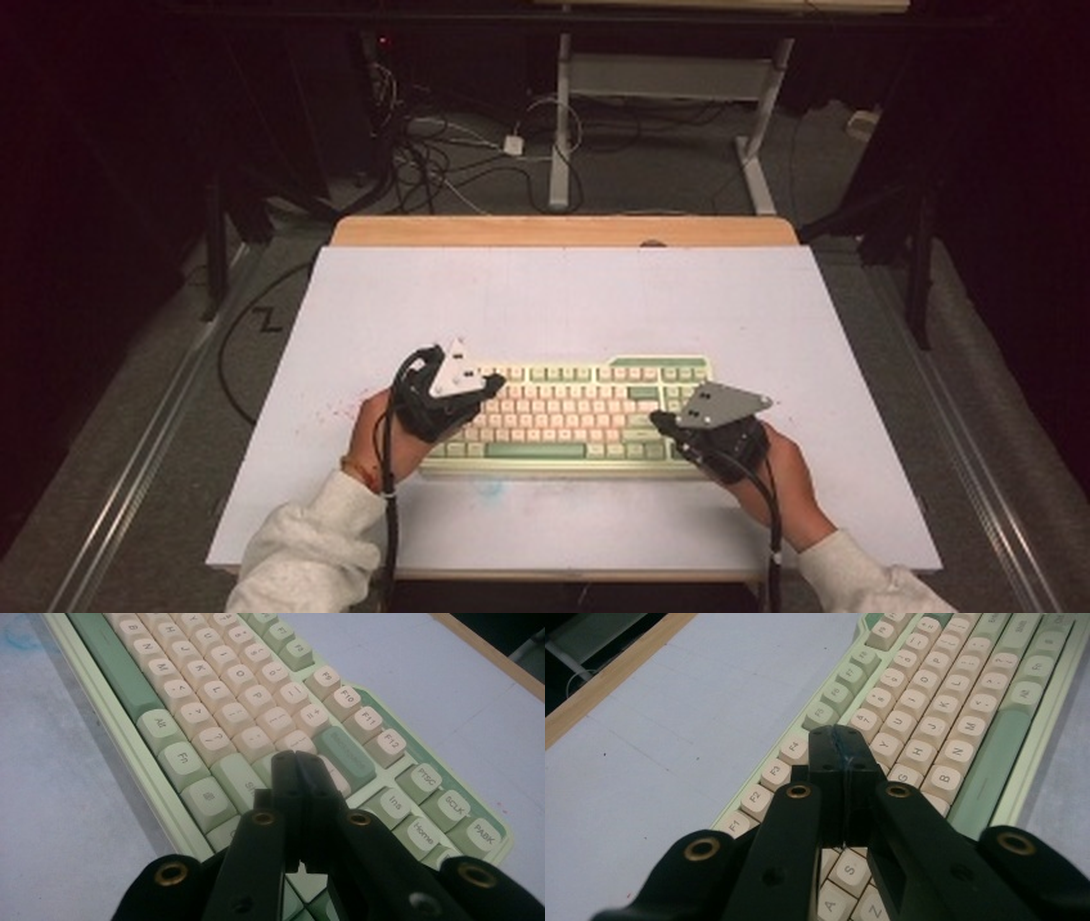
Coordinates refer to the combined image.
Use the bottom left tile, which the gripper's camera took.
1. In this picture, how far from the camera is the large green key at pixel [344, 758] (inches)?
approx. 5.8 inches
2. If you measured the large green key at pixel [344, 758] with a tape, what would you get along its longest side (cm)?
approx. 3.6 centimetres
